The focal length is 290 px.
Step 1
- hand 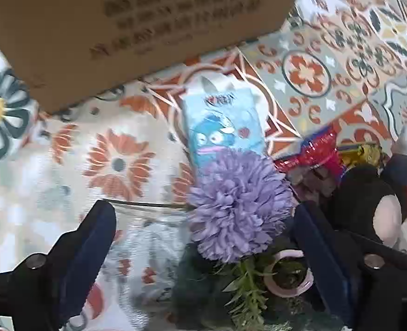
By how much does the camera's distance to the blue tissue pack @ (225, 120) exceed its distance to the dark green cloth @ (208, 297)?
3.5 cm

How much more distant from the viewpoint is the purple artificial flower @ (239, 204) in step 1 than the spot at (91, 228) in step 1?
3.4 cm

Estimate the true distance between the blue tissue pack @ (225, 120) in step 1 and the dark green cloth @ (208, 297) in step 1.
11.6 cm

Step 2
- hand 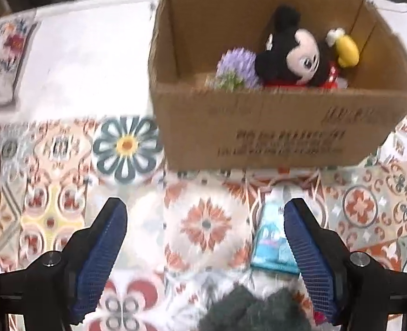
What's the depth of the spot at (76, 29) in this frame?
44.0 cm

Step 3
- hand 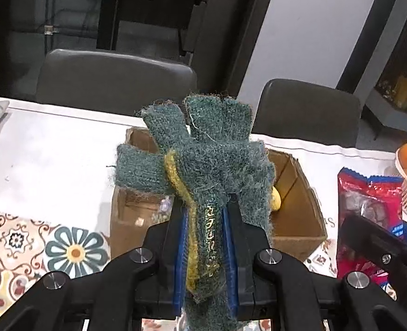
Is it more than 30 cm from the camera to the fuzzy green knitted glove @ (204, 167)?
no

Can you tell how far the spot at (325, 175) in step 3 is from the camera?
63.5 cm

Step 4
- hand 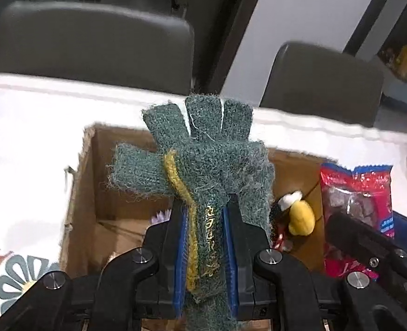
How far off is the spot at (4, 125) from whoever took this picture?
34.4 cm

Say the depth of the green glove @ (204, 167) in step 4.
11.3 cm

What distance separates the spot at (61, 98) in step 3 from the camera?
57.9 cm

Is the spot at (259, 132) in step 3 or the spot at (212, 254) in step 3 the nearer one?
the spot at (212, 254) in step 3

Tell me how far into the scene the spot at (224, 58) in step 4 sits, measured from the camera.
136.6 cm

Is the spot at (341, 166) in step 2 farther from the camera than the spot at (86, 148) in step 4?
yes

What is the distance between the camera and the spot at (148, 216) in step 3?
43.1 cm

